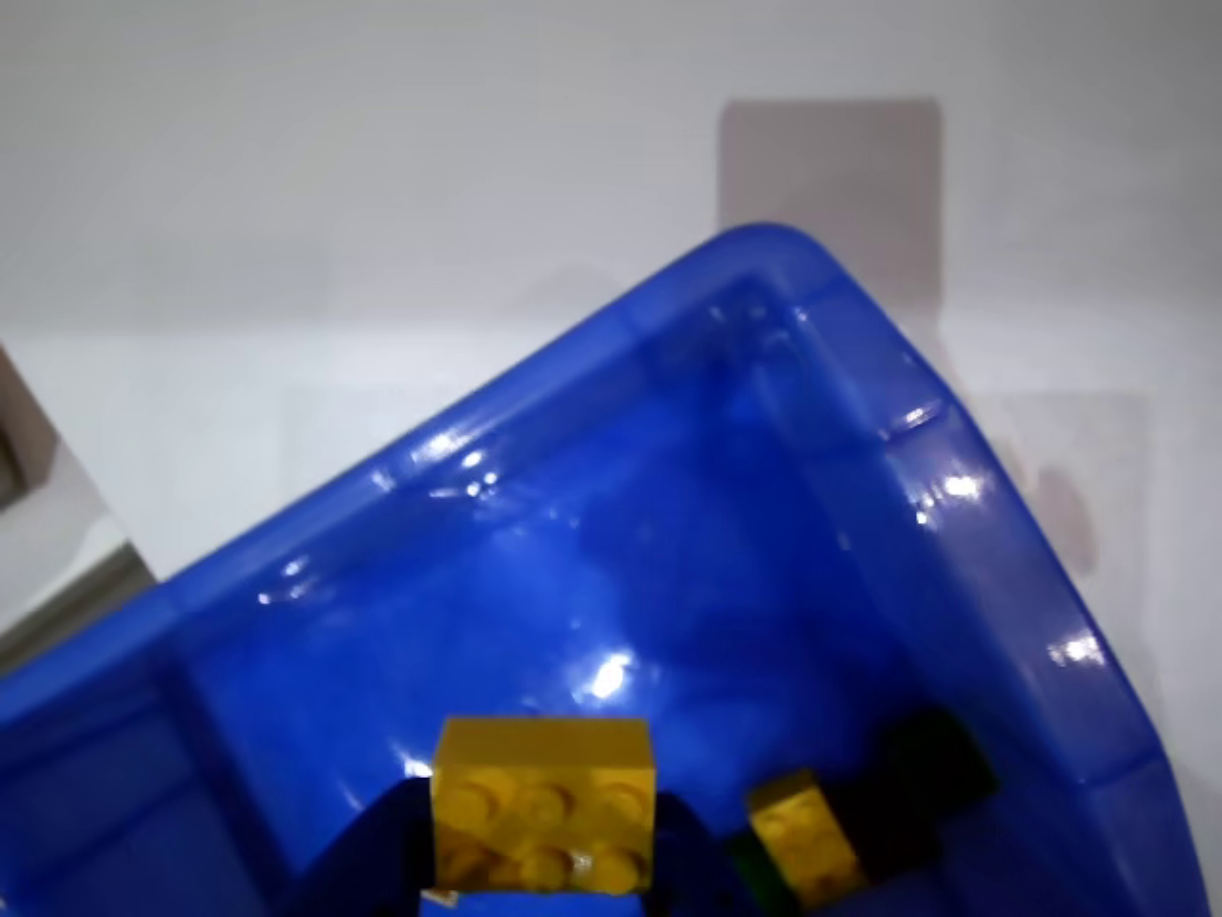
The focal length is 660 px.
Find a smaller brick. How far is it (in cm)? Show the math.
Position in the image: (808, 830)
Edge pixels: (771, 859), (838, 822)
Span in the image = √((838 - 771)² + (859 - 822)²) = 77 px
True span ≈ 1.8 cm
Distance from the camera = focal length × true span / span in the image = 660 × 1.8 / 77 = 15.4 cm
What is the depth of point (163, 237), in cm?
18.8
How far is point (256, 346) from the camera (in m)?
0.185
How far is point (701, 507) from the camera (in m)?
0.166
